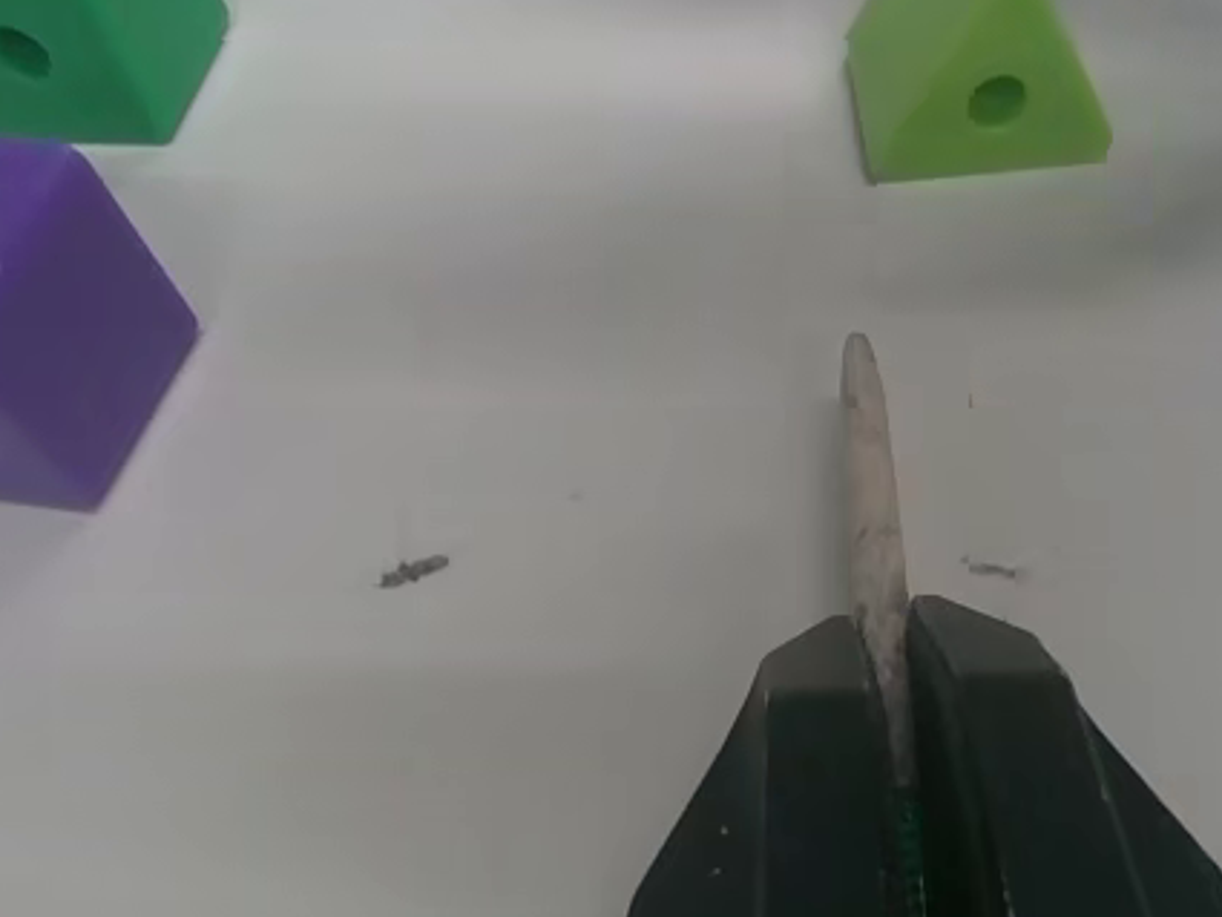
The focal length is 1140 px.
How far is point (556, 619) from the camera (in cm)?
11.5
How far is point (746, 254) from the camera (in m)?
0.142
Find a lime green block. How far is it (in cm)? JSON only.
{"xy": [967, 79], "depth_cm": 13.6}
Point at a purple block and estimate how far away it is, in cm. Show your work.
Location: (27, 329)
Endpoints: (31, 142), (31, 501)
Apparent size = 501 − 142 = 359 px
Physical size ≈ 3.8 cm
Distance = focal length × physical size ÷ apparent size = 1140 × 3.8 ÷ 359 = 12.1 cm
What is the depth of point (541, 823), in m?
0.104
